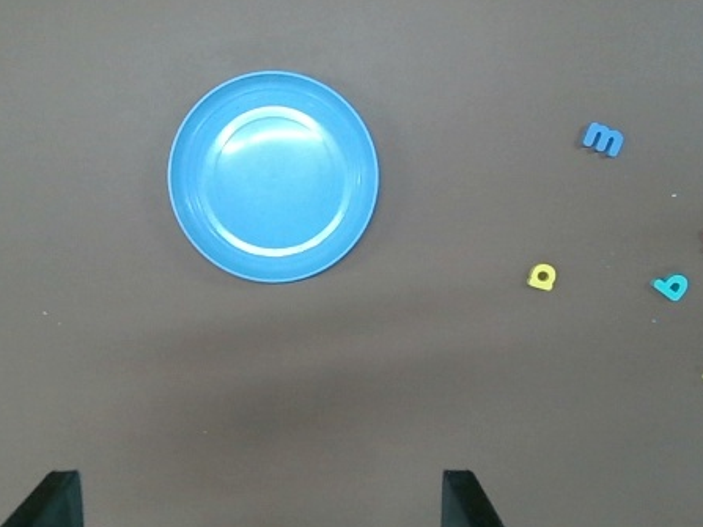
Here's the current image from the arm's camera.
- Please report the distance between the lens and point (63, 143).
- 57.3 cm
- Please report the distance between the lens and point (271, 387).
- 62.4 cm
- Please report the distance between the lens and point (93, 263).
- 59.2 cm
